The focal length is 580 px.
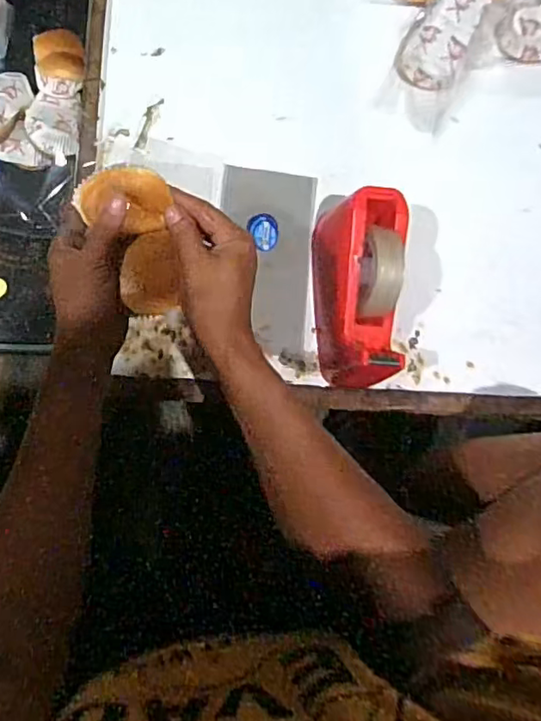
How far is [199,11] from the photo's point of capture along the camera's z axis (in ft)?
2.31

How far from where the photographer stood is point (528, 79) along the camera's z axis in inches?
31.82

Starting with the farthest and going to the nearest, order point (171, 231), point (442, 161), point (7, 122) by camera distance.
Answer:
point (442, 161) → point (7, 122) → point (171, 231)

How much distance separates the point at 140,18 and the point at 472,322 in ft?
1.86

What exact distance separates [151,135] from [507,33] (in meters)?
0.50

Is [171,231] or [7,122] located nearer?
[171,231]

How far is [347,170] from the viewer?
720 millimetres

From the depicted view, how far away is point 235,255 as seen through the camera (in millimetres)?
456

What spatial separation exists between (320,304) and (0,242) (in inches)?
17.17

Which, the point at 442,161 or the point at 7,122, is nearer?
the point at 7,122

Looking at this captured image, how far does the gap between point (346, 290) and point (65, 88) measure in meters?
0.45

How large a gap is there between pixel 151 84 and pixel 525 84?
0.51 m

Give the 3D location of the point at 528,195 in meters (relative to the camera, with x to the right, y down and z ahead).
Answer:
(0.315, -0.227, 0.789)

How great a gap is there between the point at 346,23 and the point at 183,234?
497 mm

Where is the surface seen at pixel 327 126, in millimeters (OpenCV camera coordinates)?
(66, -309, 721)

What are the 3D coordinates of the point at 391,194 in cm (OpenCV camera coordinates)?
(11.8, -18.3, 61.3)

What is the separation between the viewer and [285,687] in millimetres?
394

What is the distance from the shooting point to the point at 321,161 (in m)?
0.72

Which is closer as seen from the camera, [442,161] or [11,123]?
[11,123]

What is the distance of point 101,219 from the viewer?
428 millimetres

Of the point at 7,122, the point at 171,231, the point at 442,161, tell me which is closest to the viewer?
the point at 171,231

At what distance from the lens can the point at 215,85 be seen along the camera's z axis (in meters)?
0.69

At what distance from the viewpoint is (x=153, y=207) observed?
44.4 cm
